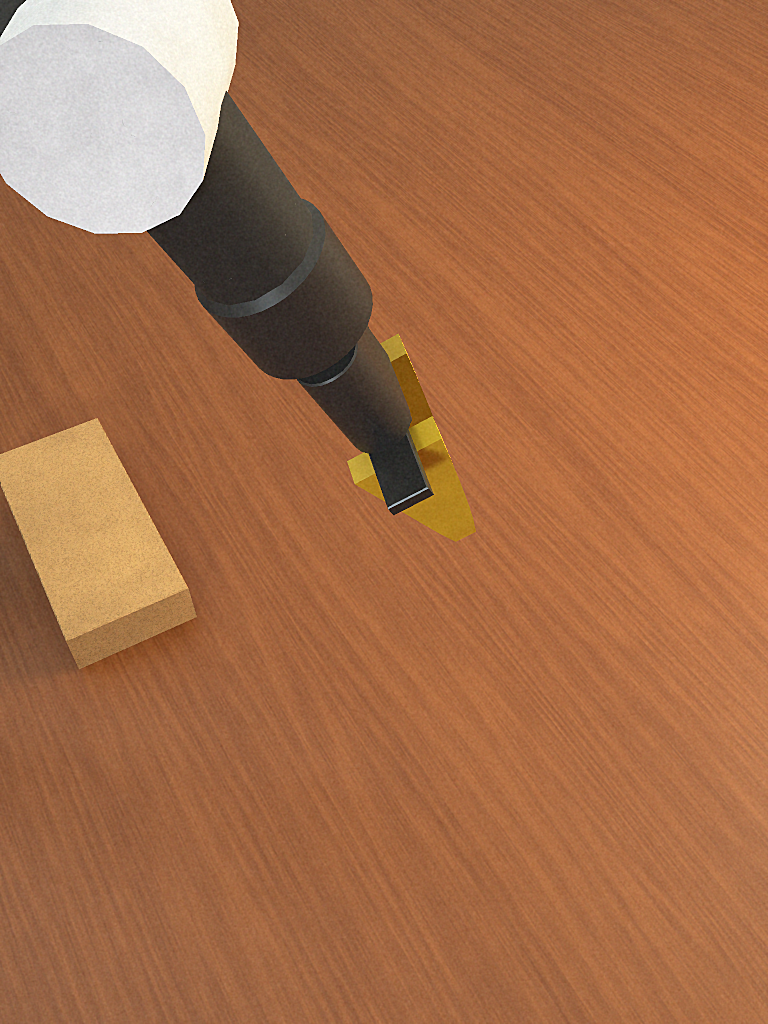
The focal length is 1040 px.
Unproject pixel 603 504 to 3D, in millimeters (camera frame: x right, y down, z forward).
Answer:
(171, -6, 814)

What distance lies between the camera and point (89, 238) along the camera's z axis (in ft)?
3.52

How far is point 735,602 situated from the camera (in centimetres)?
75.0

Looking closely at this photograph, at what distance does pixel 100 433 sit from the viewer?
0.83 meters

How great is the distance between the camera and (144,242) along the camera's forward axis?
106.4 centimetres

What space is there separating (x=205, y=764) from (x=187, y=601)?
11.9 centimetres

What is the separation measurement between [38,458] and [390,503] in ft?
1.71

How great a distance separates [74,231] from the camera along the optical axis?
108.1 cm

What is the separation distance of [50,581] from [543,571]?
35.5cm

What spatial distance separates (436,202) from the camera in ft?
3.59

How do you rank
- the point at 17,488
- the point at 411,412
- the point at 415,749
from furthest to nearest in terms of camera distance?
the point at 17,488 → the point at 415,749 → the point at 411,412

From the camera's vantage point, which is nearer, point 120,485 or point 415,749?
point 415,749

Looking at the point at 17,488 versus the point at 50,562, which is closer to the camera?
the point at 50,562

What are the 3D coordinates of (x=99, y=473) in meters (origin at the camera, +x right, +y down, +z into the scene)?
(-0.219, -0.030, 0.803)

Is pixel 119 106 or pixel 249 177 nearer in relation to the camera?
pixel 119 106

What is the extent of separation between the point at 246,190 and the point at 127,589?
48.2 cm

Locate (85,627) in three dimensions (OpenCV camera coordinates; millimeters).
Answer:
(-203, 78, 710)

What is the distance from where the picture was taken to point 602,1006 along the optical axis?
0.58 meters

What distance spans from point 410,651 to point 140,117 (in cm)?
52.4

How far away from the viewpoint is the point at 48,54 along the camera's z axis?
0.24 m

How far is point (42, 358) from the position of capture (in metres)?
0.95

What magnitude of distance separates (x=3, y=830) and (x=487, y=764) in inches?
12.13

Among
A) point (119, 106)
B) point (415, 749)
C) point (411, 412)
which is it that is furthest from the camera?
point (415, 749)
